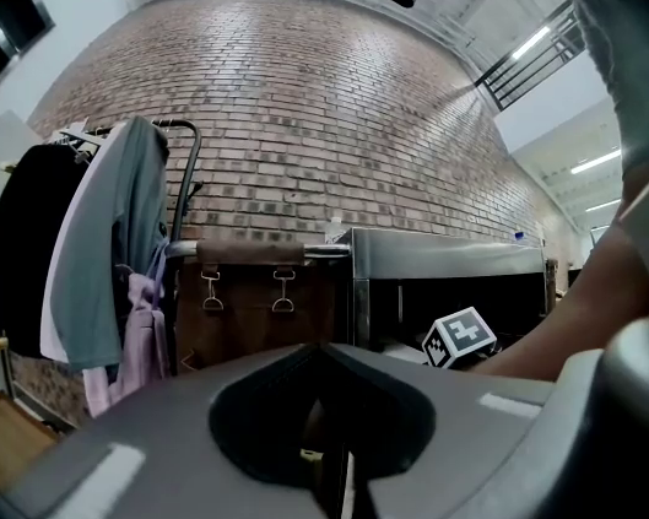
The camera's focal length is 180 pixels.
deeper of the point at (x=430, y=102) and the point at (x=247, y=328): point at (x=430, y=102)
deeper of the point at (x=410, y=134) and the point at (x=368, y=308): point at (x=410, y=134)
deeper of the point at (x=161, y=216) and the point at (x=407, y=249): point at (x=161, y=216)
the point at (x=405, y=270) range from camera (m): 0.279
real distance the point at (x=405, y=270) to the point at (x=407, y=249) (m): 0.034
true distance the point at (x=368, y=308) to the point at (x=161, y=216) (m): 0.707
